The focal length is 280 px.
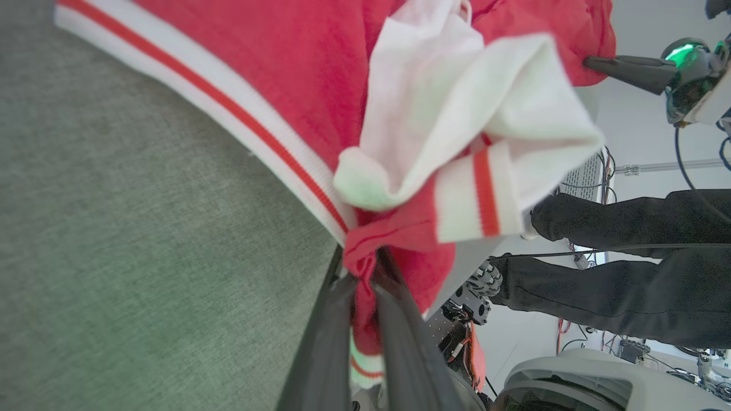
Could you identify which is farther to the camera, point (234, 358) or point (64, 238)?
point (234, 358)

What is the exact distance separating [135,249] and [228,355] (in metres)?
0.060

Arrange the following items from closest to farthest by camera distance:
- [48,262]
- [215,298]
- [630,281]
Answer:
[48,262] < [215,298] < [630,281]

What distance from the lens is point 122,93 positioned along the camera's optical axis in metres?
0.090

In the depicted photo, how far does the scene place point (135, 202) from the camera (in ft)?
0.309

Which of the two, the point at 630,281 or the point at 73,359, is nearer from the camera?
the point at 73,359

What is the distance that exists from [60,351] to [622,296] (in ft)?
3.136

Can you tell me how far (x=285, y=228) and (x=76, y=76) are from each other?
3.35 inches

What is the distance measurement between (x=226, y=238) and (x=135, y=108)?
55mm

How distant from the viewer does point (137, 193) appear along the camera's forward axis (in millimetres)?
94

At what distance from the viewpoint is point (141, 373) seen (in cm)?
10.2

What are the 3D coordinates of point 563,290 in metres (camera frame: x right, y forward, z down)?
(0.539, 0.750, 0.266)

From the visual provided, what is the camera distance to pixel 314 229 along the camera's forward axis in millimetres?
133

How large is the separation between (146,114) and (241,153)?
1.27 inches

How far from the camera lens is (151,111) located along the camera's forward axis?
0.310 feet

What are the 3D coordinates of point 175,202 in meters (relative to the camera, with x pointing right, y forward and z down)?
(-0.068, 0.100, 0.004)

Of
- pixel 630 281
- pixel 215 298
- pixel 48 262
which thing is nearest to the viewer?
pixel 48 262

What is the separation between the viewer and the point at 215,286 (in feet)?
0.366

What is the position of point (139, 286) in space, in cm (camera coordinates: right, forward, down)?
(-7.9, 9.7, 3.3)

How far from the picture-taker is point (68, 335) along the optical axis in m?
0.087

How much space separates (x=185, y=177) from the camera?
101mm

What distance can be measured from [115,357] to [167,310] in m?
0.022

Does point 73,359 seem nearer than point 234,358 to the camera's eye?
Yes
